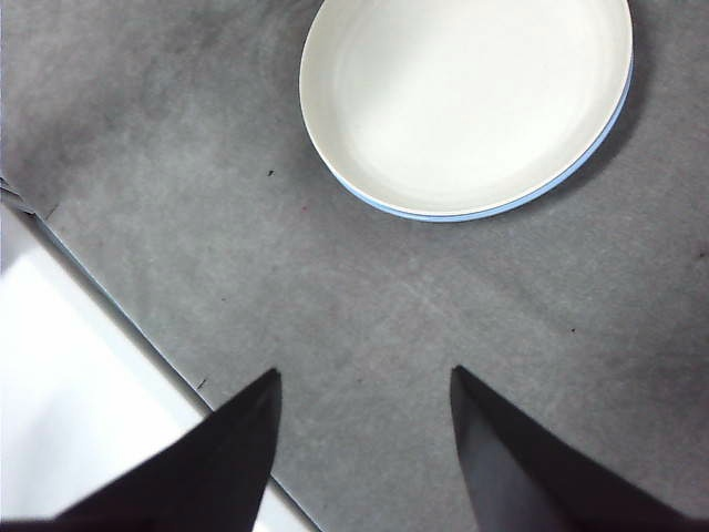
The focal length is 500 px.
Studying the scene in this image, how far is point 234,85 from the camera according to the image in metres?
0.406

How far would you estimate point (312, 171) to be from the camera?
36.3 centimetres

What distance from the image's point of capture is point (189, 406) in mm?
343

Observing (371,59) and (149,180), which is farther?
(149,180)

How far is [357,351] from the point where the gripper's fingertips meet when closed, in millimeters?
195

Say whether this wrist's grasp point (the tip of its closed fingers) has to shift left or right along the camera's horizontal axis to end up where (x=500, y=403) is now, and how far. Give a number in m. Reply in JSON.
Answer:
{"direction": "right", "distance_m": 0.027}

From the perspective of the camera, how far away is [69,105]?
464mm

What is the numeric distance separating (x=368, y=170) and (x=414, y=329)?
109 mm

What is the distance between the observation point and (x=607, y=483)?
0.074m

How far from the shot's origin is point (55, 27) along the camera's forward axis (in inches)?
19.77

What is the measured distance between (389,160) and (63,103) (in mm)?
336

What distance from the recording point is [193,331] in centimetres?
35.9

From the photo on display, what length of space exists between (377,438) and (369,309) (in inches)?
3.07

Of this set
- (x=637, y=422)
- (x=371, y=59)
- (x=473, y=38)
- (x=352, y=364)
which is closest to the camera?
(x=637, y=422)

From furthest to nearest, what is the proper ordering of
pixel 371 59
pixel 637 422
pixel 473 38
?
1. pixel 371 59
2. pixel 473 38
3. pixel 637 422

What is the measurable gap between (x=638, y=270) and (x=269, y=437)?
239 millimetres

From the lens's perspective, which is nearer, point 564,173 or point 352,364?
point 564,173

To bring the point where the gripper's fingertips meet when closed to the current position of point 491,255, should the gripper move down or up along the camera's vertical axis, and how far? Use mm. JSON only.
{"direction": "up", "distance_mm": 35}

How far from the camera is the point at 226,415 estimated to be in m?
0.096

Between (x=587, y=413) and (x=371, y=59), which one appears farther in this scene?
(x=371, y=59)

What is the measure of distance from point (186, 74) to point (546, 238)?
12.75 inches

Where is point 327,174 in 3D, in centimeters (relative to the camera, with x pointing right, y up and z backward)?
(-2.6, 6.5, -35.9)

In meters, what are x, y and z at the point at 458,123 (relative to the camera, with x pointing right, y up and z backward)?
(0.061, 0.092, -0.325)

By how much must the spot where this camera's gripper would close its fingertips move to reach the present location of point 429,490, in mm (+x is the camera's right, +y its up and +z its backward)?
(36, -97, -159)

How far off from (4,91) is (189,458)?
1.888ft

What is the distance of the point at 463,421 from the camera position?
10.7 centimetres

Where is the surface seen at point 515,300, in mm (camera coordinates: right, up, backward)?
(89, -21, -292)
